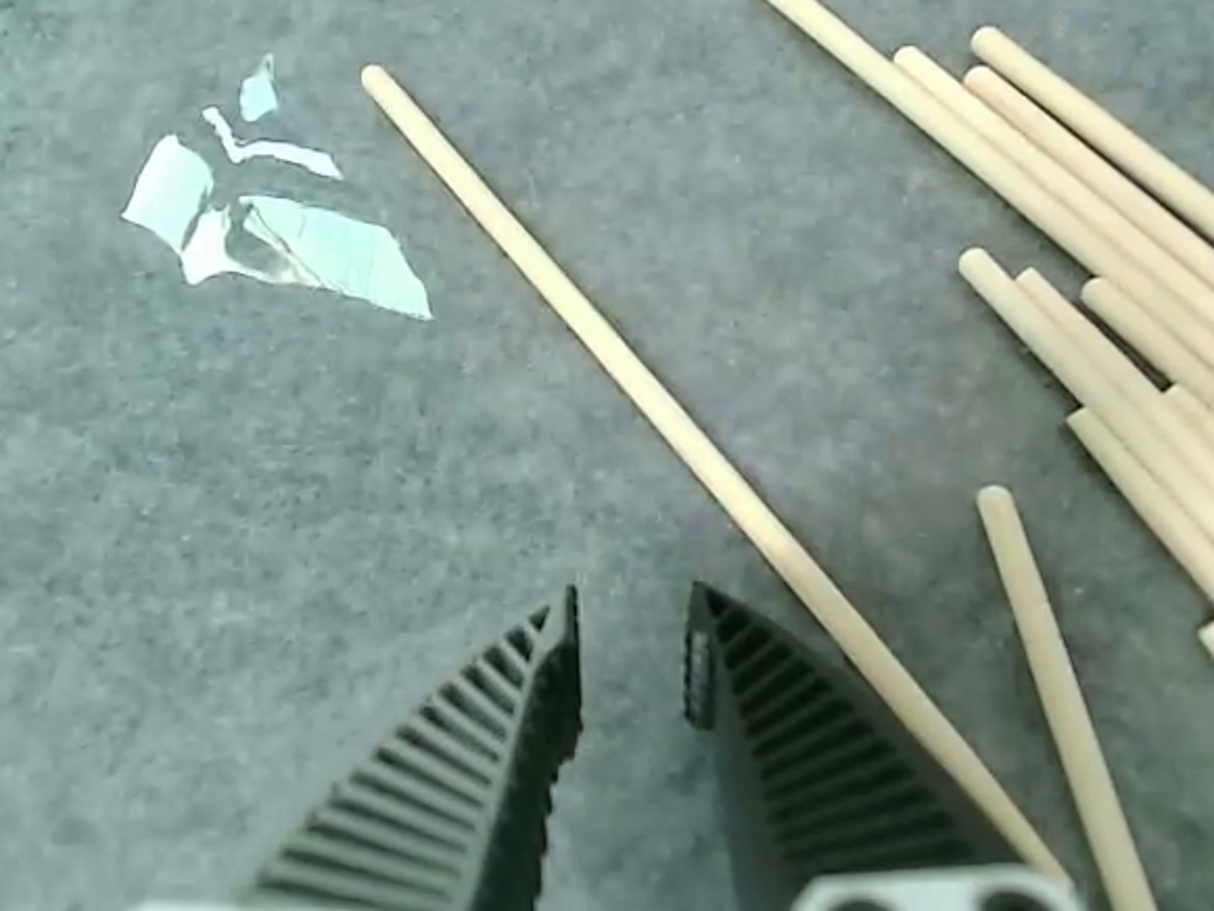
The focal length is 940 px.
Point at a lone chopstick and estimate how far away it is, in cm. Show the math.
Pixel: (680, 433)
Opposite edges: (369, 65), (1059, 877)
Span in pixels = √((1059 - 369)² + (877 - 65)²) = 1066 px
Actual span ≈ 19.5 cm
Depth = focal length · actual span / span in pixels = 940 · 19.5 / 1066 = 17.2 cm
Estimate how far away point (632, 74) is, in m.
0.193
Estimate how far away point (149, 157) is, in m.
0.195
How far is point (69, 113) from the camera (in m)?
0.200
